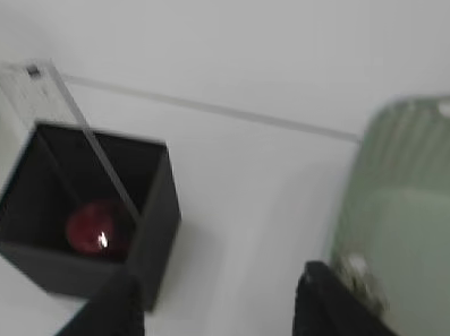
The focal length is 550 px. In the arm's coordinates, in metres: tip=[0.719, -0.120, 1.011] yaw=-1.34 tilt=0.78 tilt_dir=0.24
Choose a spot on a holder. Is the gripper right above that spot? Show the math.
Holder: at (37, 253)
Spot straight below the gripper: (213, 335)
Gap right in the image ≈ -0.084 m
Gap up in the image ≈ 0.033 m
Image right, in the arm's axes = (cos(yaw), sin(yaw)) = (cos(-1.34), sin(-1.34)) = (0.229, -0.973)
Image up, in the arm's axes = (-sin(yaw), cos(yaw)) = (0.973, 0.229)
Move = gap right × image right + gap up × image up = -0.084 × (0.229, -0.973) + 0.033 × (0.973, 0.229) = (0.013, 0.089) m
Target = tip + move = (0.719, -0.120) + (0.013, 0.089) = (0.732, -0.031) m
Length of the move = √(0.013² + 0.089²) = 0.090 m
Lined up (within 0.02 m)? 0.090 ≥ 0.02, so no
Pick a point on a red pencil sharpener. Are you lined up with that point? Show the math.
Red pencil sharpener: at (95, 227)
Spot straight below the gripper: (213, 335)
Gap right in the image ≈ -0.071 m
Gap up in the image ≈ 0.062 m
Image right, in the arm's axes = (cos(yaw), sin(yaw)) = (cos(-1.34), sin(-1.34)) = (0.229, -0.973)
Image up, in the arm's axes = (-sin(yaw), cos(yaw)) = (0.973, 0.229)
Move = gap right × image right + gap up × image up = -0.071 × (0.229, -0.973) + 0.062 × (0.973, 0.229) = (0.044, 0.083) m
Target = tip + move = (0.719, -0.120) + (0.044, 0.083) = (0.763, -0.037) m
Length of the move = √(0.044² + 0.083²) = 0.094 m
Lined up (within 0.02 m)? 0.094 ≥ 0.02, so no
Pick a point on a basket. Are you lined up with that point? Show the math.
Basket: at (444, 253)
Spot straight below the gripper: (213, 335)
Gap right in the image ≈ 0.152 m
Gap up in the image ≈ 0.049 m
Image right, in the arm's axes = (cos(yaw), sin(yaw)) = (cos(-1.34), sin(-1.34)) = (0.229, -0.973)
Image up, in the arm's axes = (-sin(yaw), cos(yaw)) = (0.973, 0.229)
Move = gap right × image right + gap up × image up = 0.152 × (0.229, -0.973) + 0.049 × (0.973, 0.229) = (0.082, -0.137) m
Target = tip + move = (0.719, -0.120) + (0.082, -0.137) = (0.801, -0.257) m
Length of the move = √(0.082² + (-0.137)²) = 0.160 m
Lined up (within 0.02 m)? 0.160 ≥ 0.02, so no
